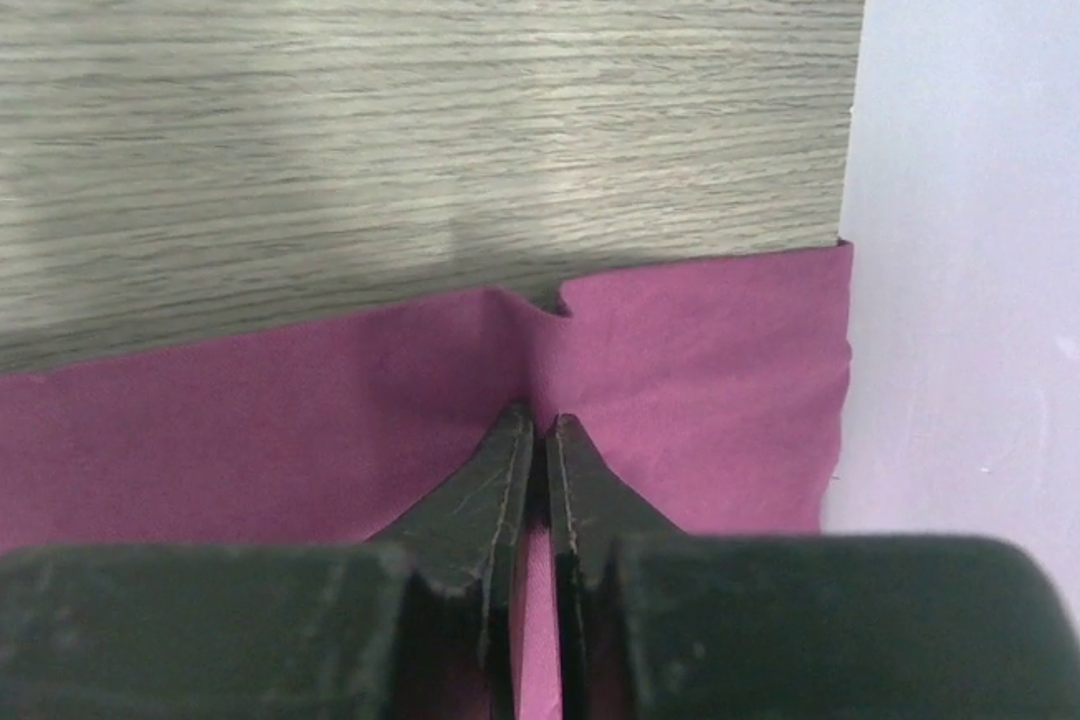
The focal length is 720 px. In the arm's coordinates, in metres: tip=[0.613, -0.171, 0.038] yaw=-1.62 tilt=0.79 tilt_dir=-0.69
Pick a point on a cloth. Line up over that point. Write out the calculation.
Cloth: pixel (270, 436)
Going straight down, the gripper lands at: (512, 411)
Offset right in the image ~ -0.051 m
Offset up in the image ~ 0.004 m
Image right, in the arm's axes = (cos(yaw), sin(yaw)) = (cos(-1.62), sin(-1.62)) = (-0.049, -0.999)
Image up, in the arm's axes = (-sin(yaw), cos(yaw)) = (0.999, -0.049)
Move = offset right * image right + offset up * image up = -0.051 * (-0.049, -0.999) + 0.004 * (0.999, -0.049) = (0.006, 0.051) m
Target = tip + move = (0.613, -0.171) + (0.006, 0.051) = (0.619, -0.120) m
Distance to move = sqrt(0.006**2 + 0.051**2) = 0.051 m
Lined up already (within 0.02 m)? 0.051 >= 0.02, so no
